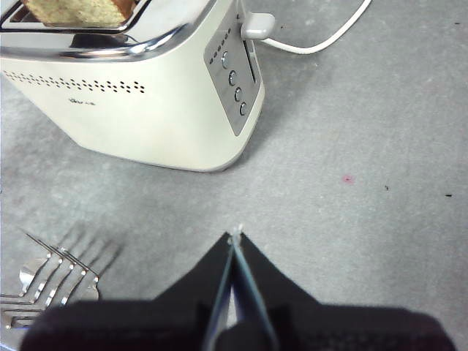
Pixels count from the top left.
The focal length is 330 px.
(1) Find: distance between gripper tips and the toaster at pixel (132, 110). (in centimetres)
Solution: 20.3 centimeters
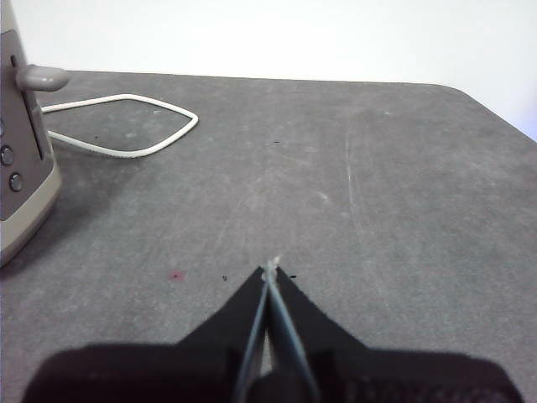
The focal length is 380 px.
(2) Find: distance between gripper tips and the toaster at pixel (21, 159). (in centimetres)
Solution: 23.5 centimeters
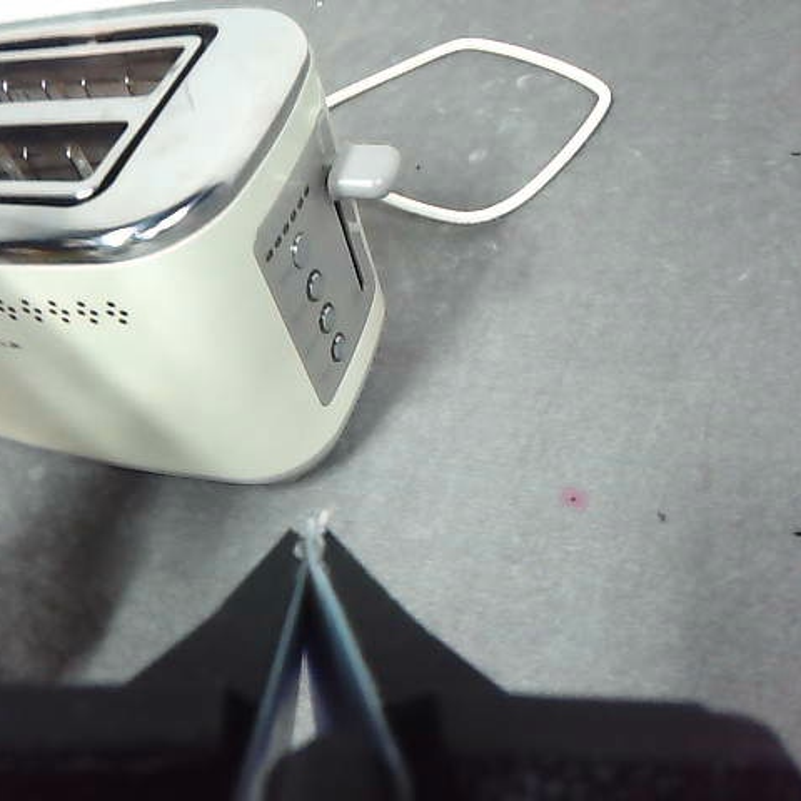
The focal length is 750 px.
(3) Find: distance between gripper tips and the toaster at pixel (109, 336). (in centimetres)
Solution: 18.9 centimeters
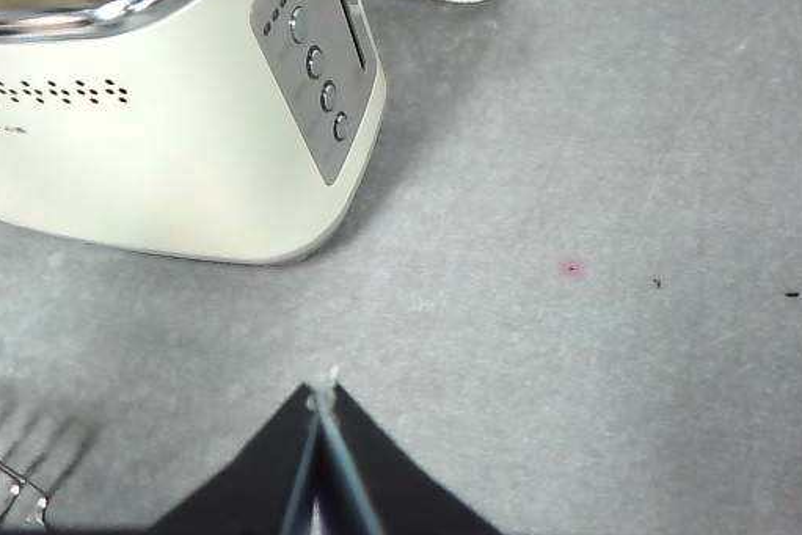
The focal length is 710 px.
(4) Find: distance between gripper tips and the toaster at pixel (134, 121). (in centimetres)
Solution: 18.3 centimeters
